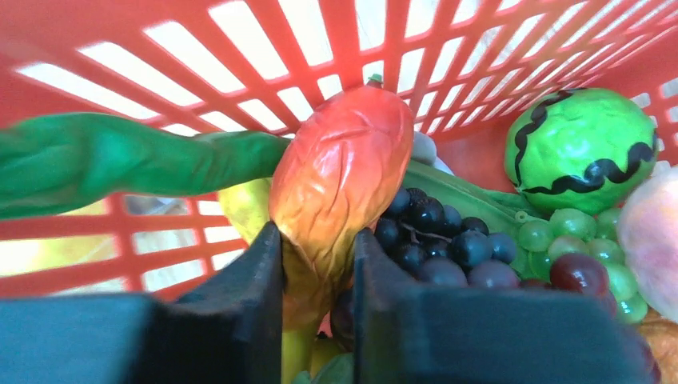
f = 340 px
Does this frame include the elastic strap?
No
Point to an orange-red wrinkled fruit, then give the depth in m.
(344,160), 0.12 m
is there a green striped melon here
Yes
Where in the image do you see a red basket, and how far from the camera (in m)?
(344,33), 0.10 m
